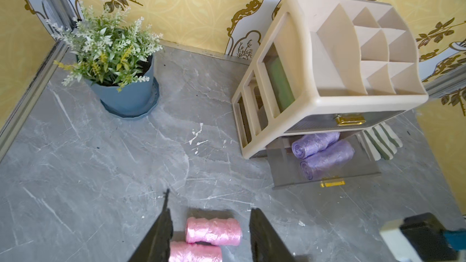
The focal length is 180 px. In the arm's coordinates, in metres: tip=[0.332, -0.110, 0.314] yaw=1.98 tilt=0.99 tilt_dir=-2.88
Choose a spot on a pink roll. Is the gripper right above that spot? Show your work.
Pink roll: at (219, 232)
Spot straight below the gripper: (174, 222)
Offset right in the image ≈ 0.079 m
Offset up in the image ≈ -0.014 m
Image right, in the arm's axes = (cos(yaw), sin(yaw)) = (cos(1.98), sin(1.98)) = (-0.398, 0.917)
Image up, in the arm's axes = (-sin(yaw), cos(yaw)) = (-0.917, -0.398)
Move = offset right × image right + offset up × image up = 0.079 × (-0.398, 0.917) + (-0.014) × (-0.917, -0.398) = (-0.019, 0.078) m
Goal = tip + move = (0.332, -0.110) + (-0.019, 0.078) = (0.313, -0.032) m
Distance to move = √((-0.019)² + 0.078²) = 0.080 m
Lined up (within 0.02 m)? 0.080 ≥ 0.02, so no
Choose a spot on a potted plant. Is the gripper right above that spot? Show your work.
Potted plant: at (113, 49)
Spot straight below the gripper: (174, 222)
Offset right in the image ≈ -0.127 m
Offset up in the image ≈ 0.225 m
Image right, in the arm's axes = (cos(yaw), sin(yaw)) = (cos(1.98), sin(1.98)) = (-0.398, 0.917)
Image up, in the arm's axes = (-sin(yaw), cos(yaw)) = (-0.917, -0.398)
Move = offset right × image right + offset up × image up = -0.127 × (-0.398, 0.917) + 0.225 × (-0.917, -0.398) = (-0.156, -0.206) m
Goal = tip + move = (0.332, -0.110) + (-0.156, -0.206) = (0.176, -0.316) m
Distance to move = √((-0.156)² + (-0.206)²) = 0.258 m
Lined up (within 0.02 m)? 0.258 ≥ 0.02, so no
